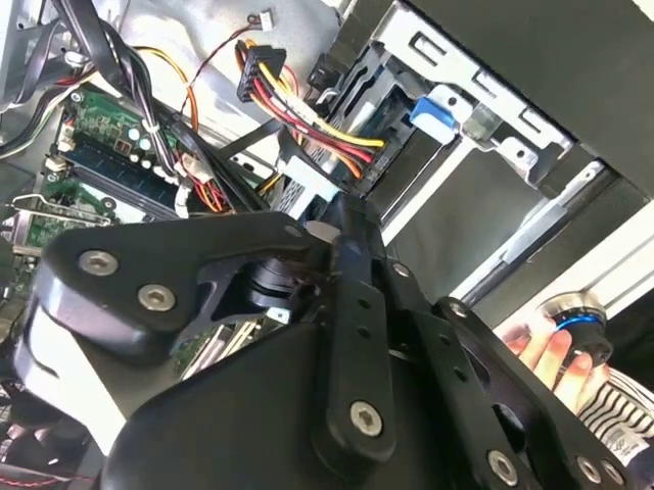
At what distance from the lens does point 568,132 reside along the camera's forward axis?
0.136 meters

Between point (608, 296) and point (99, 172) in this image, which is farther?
point (608, 296)

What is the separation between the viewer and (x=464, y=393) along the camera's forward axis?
7.7 centimetres

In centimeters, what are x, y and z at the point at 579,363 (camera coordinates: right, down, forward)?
(23.6, 11.2, 37.1)

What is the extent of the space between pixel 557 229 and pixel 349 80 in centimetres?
12.7

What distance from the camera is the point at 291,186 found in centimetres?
21.5

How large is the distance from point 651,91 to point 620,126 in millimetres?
12

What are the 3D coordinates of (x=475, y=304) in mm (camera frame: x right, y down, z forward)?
(67, 27, 179)

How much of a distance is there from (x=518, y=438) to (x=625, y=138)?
109 millimetres

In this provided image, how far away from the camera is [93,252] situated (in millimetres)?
72

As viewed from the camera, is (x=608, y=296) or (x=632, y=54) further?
(x=608, y=296)

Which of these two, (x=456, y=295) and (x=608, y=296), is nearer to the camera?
(x=456, y=295)

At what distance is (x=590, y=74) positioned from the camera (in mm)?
125

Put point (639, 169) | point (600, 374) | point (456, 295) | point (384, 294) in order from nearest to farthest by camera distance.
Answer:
point (384, 294) < point (639, 169) < point (456, 295) < point (600, 374)

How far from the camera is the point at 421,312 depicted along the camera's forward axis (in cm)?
10.0

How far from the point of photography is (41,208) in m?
0.311

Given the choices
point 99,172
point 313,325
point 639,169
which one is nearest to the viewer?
point 313,325

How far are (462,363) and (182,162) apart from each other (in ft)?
0.707

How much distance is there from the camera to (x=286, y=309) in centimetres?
10.9

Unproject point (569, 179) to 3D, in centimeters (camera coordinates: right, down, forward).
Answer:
(9.1, -2.4, 14.9)

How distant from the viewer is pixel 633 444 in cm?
57.7

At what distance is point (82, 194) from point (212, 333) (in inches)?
5.95

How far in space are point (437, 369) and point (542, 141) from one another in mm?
101
